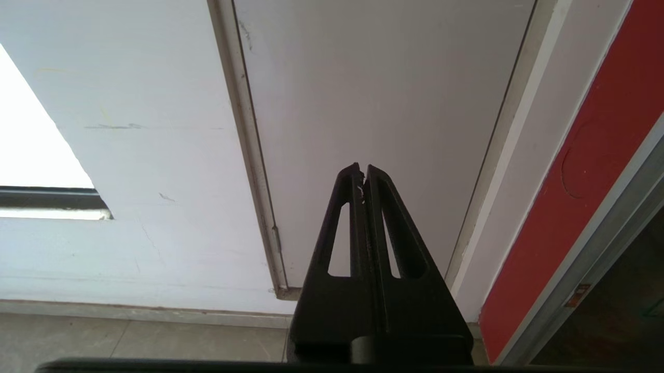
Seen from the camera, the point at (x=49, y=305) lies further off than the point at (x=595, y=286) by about 58 cm.
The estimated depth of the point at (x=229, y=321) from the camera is 116 cm.
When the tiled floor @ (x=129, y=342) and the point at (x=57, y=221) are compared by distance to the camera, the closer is the point at (x=57, y=221).
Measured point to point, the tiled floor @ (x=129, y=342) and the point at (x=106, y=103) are 89 cm apart.
